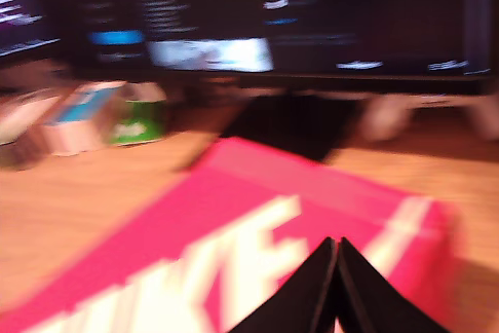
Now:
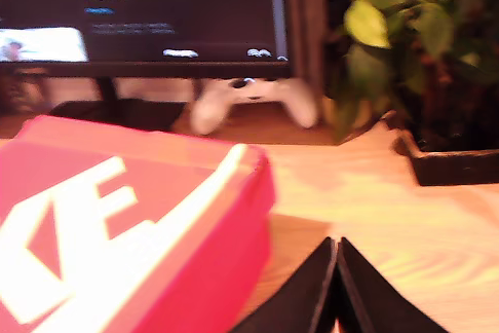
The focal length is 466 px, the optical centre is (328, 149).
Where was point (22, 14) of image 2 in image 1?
[211, 26]
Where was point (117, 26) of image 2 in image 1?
[296, 37]
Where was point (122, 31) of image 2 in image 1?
[301, 42]
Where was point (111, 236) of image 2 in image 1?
hidden
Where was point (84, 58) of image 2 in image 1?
[270, 66]
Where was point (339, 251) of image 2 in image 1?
on the gripper
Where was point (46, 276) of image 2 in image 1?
out of view
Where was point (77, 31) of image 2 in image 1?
[259, 42]
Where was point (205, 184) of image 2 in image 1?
[377, 247]
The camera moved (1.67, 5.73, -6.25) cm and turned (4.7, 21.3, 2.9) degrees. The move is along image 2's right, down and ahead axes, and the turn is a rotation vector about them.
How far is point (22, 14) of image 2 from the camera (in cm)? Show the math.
In image 1: (211, 26)
Lens distortion: small
Without the rotation = (211, 26) rotated by (-4.7, -21.3, -2.9) degrees = (-5, 59)
Parallax in y = 59 − 14 = 45 px
Pixels from centre = 59 − 149 = -90 px
Depth = (focal length × move down − pixels from centre × move ahead) / parallax = (466 × 5.73 − (-90) × (-6.25)) / 45 = (2670.18 − 562.5) / 45 = 2107.68 / 45 = 46.8 cm
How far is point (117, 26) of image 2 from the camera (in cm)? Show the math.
In image 1: (296, 37)
Lens distortion: small
Without the rotation = (296, 37) rotated by (-4.7, -21.3, -2.9) degrees = (105, 74)
Parallax in y = 74 − 26 = 48 px
Pixels from centre = 74 − 149 = -75 px
Depth = (focal length × move down − pixels from centre × move ahead) / parallax = (466 × 5.73 − (-75) × (-6.25)) / 48 = (2670.18 − 468.75) / 48 = 2201.43 / 48 = 45.9 cm
